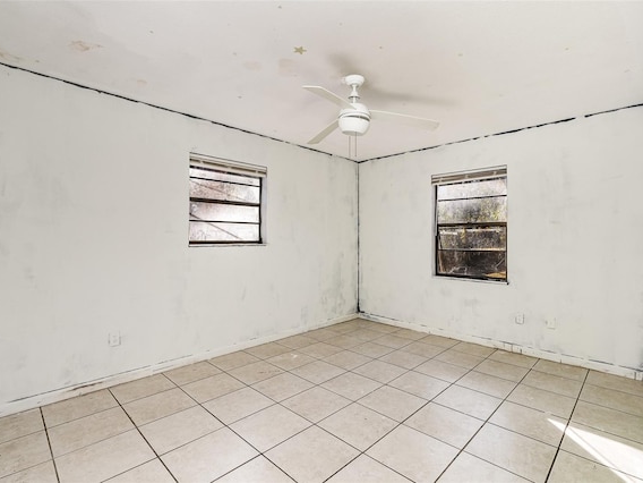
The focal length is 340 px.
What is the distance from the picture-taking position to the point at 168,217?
344 centimetres

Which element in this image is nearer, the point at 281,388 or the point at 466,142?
the point at 281,388

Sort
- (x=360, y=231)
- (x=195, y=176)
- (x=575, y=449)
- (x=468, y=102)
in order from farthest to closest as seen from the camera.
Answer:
(x=360, y=231)
(x=195, y=176)
(x=468, y=102)
(x=575, y=449)

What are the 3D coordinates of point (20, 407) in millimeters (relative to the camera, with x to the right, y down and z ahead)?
(-2261, 1252, 2654)

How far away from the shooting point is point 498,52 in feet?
7.39

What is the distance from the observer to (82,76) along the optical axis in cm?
278

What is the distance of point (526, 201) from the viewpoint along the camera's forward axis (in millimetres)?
3693

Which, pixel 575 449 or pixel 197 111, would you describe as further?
pixel 197 111

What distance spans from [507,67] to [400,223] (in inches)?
106

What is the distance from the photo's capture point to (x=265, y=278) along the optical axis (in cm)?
426

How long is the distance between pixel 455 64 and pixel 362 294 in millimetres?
3704

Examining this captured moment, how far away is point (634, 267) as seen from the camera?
304cm

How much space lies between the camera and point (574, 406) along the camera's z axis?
100 inches

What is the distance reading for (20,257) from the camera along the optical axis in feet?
8.77

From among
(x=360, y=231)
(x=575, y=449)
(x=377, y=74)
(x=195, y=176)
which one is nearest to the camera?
(x=575, y=449)

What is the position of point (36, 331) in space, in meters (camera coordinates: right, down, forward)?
(-2.21, 0.70, 2.73)

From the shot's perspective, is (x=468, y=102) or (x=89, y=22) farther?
(x=468, y=102)

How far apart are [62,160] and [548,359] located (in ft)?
16.3

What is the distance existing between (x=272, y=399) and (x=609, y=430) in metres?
2.42

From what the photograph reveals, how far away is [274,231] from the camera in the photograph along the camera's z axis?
437 cm

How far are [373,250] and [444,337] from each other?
165cm

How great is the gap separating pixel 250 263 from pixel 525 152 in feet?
11.2

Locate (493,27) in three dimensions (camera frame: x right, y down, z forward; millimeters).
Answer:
(1035, -1285, 1988)
